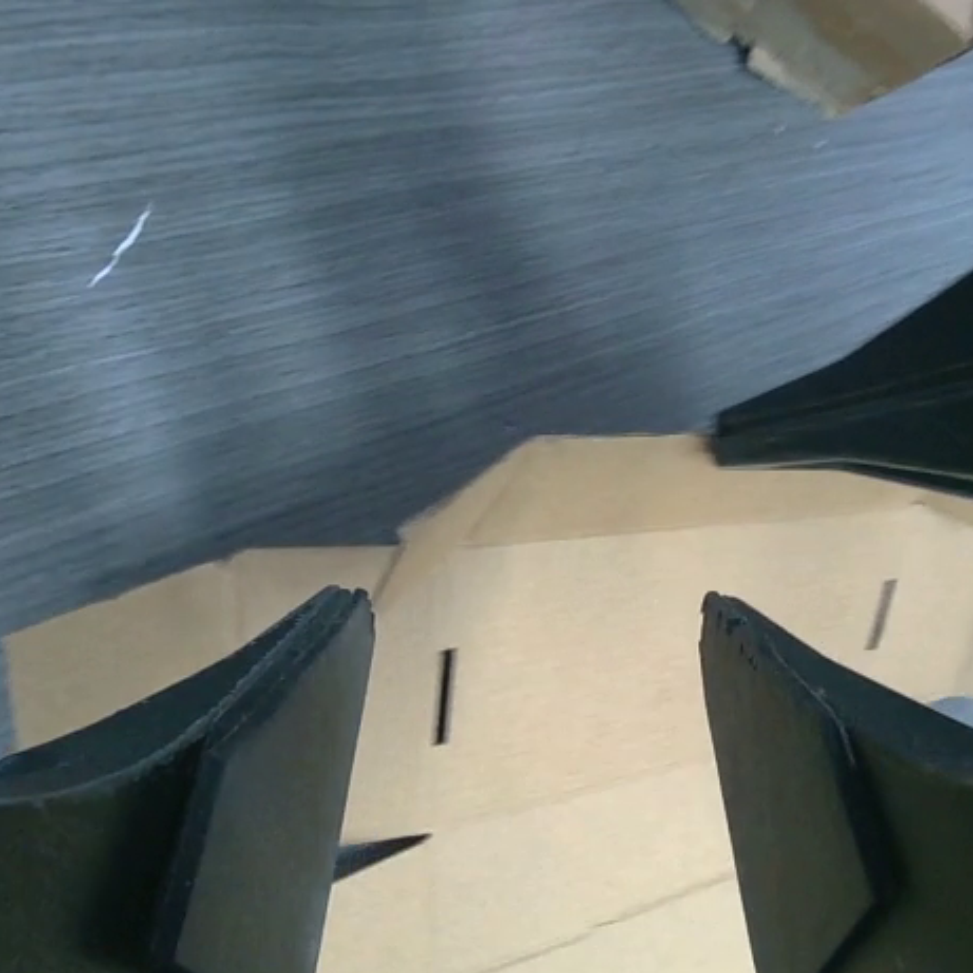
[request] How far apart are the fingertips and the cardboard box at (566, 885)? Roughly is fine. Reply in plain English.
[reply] Distance from the fingertips to the cardboard box at (566, 885): 6 inches.
